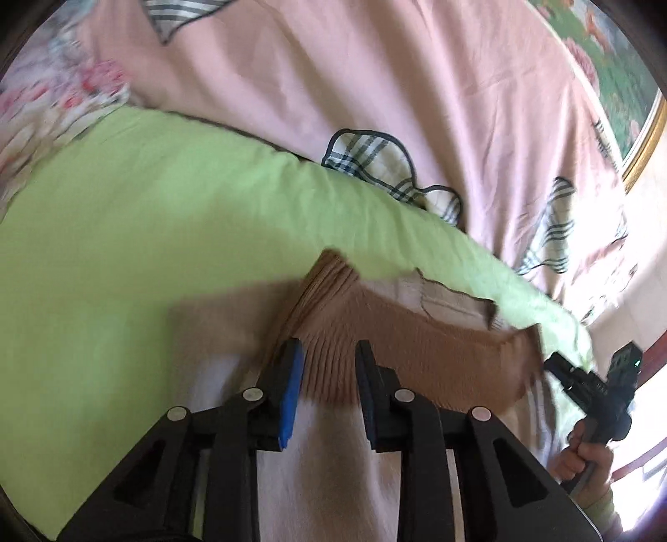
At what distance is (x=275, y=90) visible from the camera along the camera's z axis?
180mm

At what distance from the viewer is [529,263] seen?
355mm

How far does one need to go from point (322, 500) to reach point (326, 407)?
5.4 cm

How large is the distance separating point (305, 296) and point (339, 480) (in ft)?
0.344

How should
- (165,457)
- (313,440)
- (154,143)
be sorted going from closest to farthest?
1. (165,457)
2. (313,440)
3. (154,143)

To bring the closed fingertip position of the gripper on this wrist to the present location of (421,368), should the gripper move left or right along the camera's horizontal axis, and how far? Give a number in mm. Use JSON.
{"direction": "right", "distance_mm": 63}

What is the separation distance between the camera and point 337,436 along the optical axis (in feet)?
0.388

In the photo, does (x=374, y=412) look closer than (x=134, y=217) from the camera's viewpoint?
Yes

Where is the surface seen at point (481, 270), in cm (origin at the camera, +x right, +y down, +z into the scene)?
(20.6, -1.3, 30.5)

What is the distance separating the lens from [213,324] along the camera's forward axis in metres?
0.109

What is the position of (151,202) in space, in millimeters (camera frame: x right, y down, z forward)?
(-121, -53, 140)

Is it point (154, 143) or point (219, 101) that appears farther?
point (219, 101)

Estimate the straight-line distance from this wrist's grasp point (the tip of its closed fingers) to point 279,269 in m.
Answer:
0.067

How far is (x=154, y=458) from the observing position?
0.049 m

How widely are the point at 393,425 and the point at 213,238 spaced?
0.484 ft

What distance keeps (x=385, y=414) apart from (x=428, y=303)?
16.8 centimetres

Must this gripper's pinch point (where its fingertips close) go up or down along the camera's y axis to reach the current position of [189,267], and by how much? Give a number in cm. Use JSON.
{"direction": "up", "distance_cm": 4.3}

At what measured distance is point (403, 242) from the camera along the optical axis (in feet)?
0.827

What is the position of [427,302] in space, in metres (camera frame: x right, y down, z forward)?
(0.090, 0.021, 0.223)

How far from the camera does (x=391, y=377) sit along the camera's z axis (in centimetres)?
9.0

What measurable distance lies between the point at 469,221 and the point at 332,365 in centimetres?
27.4

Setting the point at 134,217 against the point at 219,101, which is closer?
the point at 134,217

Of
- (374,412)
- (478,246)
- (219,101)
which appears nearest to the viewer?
(374,412)

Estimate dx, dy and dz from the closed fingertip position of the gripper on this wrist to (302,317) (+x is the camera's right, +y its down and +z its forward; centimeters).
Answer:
(-1.4, -1.5, 0.6)

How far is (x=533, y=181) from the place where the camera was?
9.22 inches

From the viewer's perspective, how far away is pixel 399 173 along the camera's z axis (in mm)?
250

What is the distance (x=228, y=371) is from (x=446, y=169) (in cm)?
27.3
